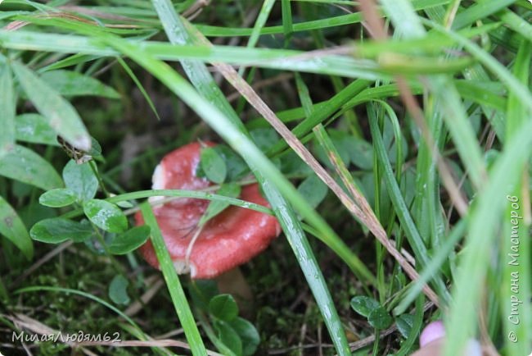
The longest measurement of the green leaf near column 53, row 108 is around 1.6in.
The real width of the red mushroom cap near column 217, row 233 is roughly 2.3in.
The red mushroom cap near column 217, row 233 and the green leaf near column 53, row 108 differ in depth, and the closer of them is the green leaf.
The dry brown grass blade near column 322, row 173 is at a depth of 15.1in.
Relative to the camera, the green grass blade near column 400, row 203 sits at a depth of 14.5in.
